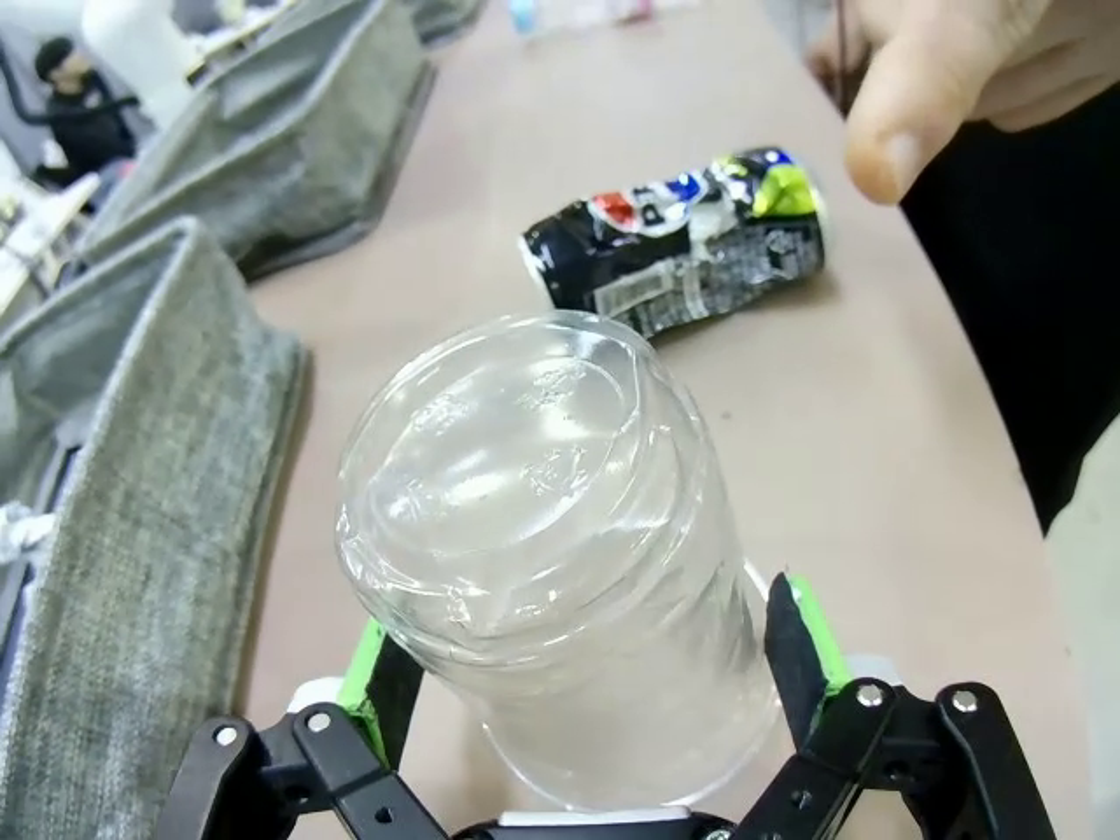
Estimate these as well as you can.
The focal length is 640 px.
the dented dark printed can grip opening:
5.2 cm
